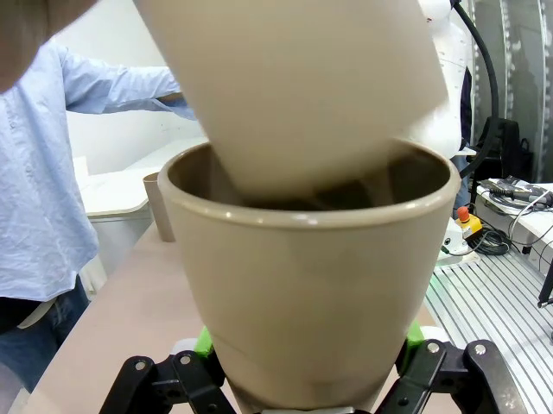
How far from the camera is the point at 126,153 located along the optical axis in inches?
93.14

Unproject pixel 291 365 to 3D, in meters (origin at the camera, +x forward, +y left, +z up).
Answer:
(0.077, -0.004, -0.041)

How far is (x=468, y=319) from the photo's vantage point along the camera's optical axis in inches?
22.83

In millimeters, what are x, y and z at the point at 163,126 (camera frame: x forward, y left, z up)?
(3155, 1234, 937)

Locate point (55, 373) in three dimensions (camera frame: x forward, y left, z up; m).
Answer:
(0.348, 0.341, -0.246)

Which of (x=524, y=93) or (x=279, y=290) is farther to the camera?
(x=524, y=93)

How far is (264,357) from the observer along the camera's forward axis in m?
0.078

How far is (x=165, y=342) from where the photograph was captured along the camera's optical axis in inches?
16.87

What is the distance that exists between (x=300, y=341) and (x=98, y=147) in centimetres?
233.5

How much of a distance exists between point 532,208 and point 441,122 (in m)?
0.552

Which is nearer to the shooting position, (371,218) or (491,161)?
(371,218)

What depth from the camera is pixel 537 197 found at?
835mm

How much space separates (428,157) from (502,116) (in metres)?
3.845

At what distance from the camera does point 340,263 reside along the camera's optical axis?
58 mm

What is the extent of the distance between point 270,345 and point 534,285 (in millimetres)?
906

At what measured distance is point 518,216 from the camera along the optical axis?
0.789 metres

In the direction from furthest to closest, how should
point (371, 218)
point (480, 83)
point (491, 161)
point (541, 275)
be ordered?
point (480, 83), point (491, 161), point (541, 275), point (371, 218)

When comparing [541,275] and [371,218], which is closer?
[371,218]

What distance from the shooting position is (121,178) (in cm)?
143.0

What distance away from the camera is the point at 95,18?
1696mm

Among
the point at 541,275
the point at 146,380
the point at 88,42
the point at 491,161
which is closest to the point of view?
the point at 146,380

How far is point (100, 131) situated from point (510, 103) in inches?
155.32
